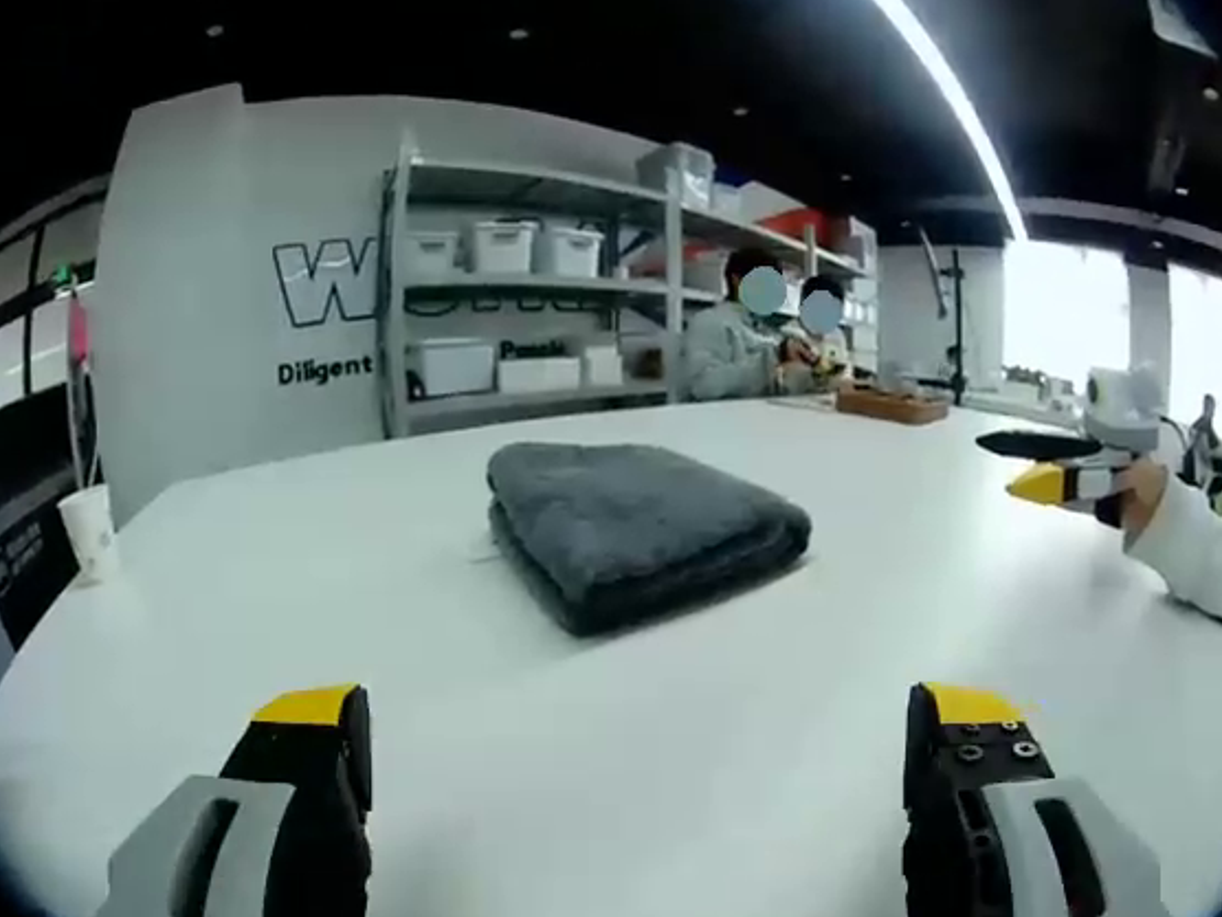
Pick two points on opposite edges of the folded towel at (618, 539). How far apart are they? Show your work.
Real span: about 21.5 cm
Edge pixels: (502, 539), (809, 539)
Span in pixels = 809 - 502 = 307 px
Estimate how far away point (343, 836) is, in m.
0.062
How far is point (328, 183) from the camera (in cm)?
167.5
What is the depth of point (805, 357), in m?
1.454
